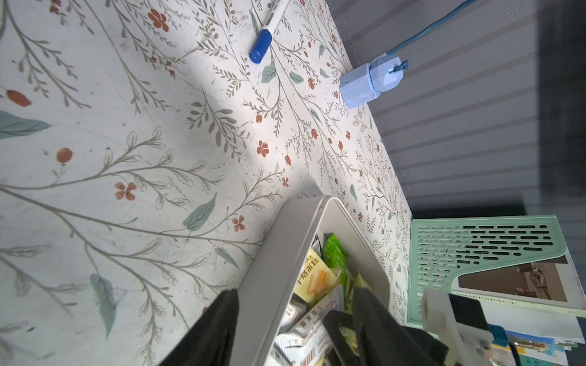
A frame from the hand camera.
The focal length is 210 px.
Quick one, camera's view: which side of the green packet at (334,256) is closer to the gripper, left or right? -> Left.
If the next step is backing off from the green packet at (334,256), which way, left or right in the camera image, should the gripper head? -> Left.
